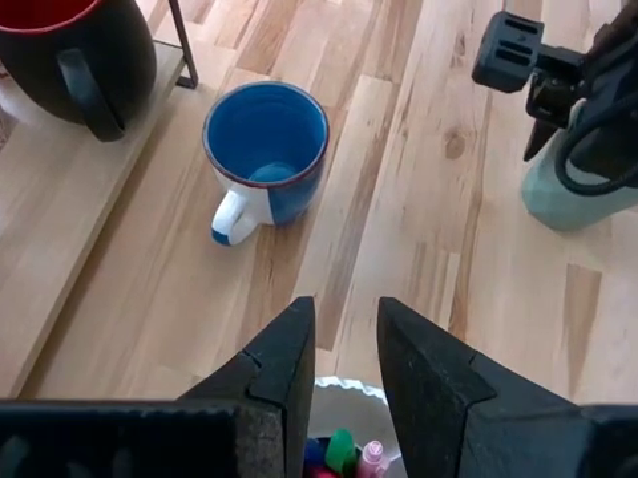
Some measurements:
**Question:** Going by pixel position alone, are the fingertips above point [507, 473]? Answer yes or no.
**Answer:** Yes.

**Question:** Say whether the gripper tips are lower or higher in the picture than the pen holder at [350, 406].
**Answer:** In the picture, the gripper tips appear higher than the pen holder at [350, 406].

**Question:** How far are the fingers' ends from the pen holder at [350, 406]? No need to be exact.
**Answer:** Close to 13 centimetres.

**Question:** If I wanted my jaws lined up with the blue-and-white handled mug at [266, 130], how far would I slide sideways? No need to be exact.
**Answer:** For the blue-and-white handled mug at [266, 130]: 5 centimetres to the left.

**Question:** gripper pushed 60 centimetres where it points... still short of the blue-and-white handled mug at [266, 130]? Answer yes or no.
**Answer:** No

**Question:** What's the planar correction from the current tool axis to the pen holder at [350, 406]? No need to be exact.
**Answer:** Aligning the claw with the pen holder at [350, 406] in the end effector's frame takes 1 centimetre to the right and 10 centimetres down.

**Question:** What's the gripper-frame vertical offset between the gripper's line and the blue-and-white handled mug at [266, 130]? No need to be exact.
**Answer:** I'd say 2 centimetres up.

